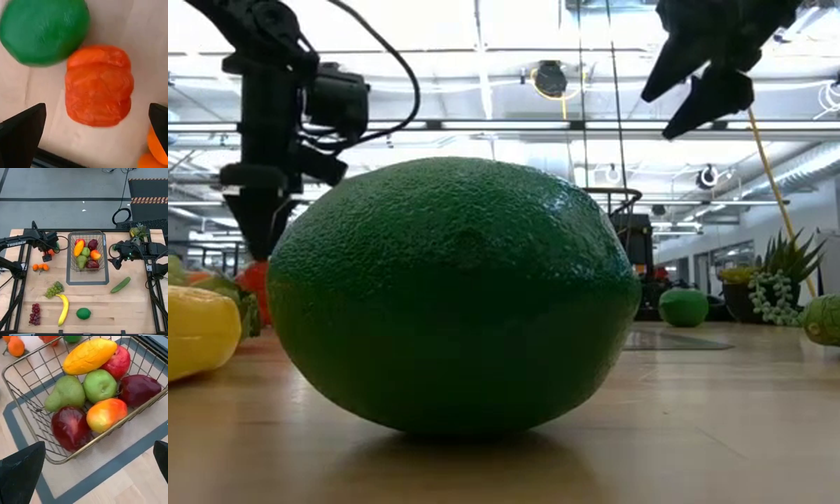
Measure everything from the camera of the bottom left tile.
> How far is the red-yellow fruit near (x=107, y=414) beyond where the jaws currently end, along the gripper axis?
0.135 m
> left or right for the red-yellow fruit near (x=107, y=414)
Right
